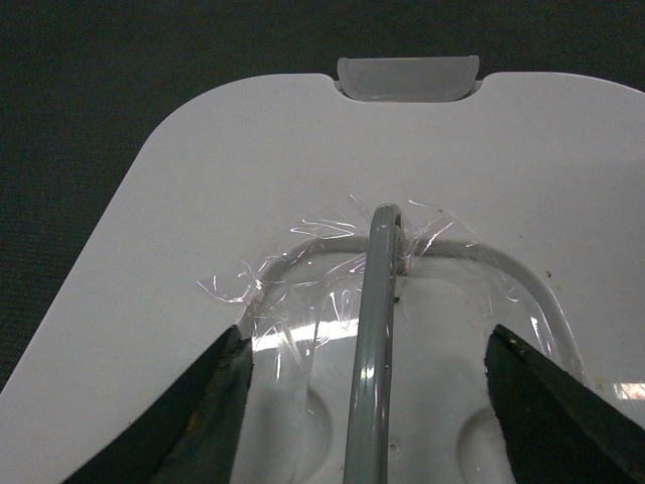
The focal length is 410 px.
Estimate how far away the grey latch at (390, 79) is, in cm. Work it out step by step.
True span ≈ 6.1 cm
Edges: (340, 81), (475, 78)
Span in the image = √((475 - 340)² + (81 - 78)²) = 135 px
Distance from the camera = focal length × true span / span in the image = 410 × 6.1 / 135 = 18.5 cm
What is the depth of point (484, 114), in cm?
17.1
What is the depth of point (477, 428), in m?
0.102
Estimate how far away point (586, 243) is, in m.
0.132
